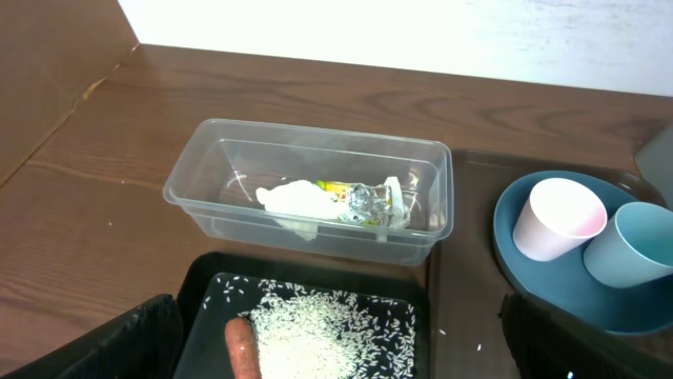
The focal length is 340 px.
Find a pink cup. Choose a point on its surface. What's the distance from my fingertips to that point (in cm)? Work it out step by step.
Where the fingertips would meet: at (335, 311), depth ≈ 9.5 cm
Pink cup: at (564, 215), depth ≈ 38.0 cm
Ahead = object depth − fingertip depth = 38.0 − 9.5 = 28.5 cm
Right of the fingertips ≈ 25.3 cm
Down from the fingertips ≈ -0.6 cm
Straight-line distance = √(ahead² + right² + down²) = √(28.5² + 25.3² + (-0.6)²) = 38.1 cm
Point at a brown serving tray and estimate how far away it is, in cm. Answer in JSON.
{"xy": [468, 285], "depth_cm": 40.3}
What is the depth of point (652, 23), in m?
0.507
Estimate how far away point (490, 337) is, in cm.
36.9
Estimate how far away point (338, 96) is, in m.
0.611
